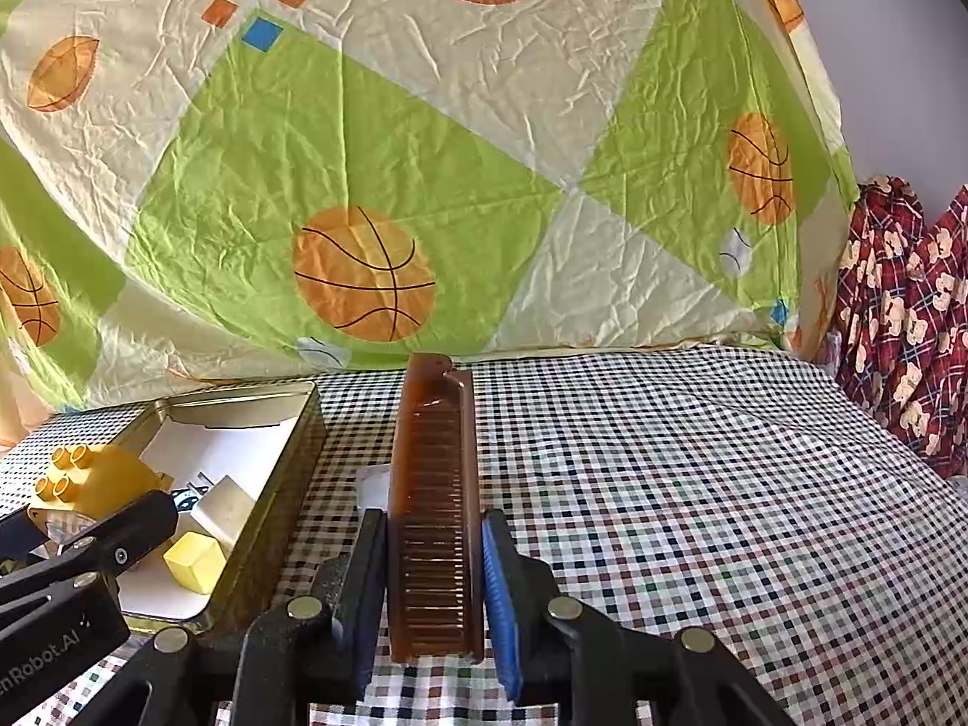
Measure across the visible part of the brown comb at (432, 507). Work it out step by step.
True size: about 2.4 cm
Opposite edges: (389, 509), (478, 506)
Size in the image = sqrt((478 - 389)^2 + (509 - 506)^2) = 89 px
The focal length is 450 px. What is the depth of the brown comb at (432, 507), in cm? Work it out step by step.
Depth = focal length * true size / size in the image = 450 * 2.4 / 89 = 12.1 cm
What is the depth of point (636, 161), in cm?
42.6
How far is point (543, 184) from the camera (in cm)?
43.9
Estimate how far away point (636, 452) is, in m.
0.350
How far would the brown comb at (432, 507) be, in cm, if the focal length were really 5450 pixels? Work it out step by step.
Depth = focal length * true size / size in the image = 5450 * 2.4 / 89 = 147.0 cm
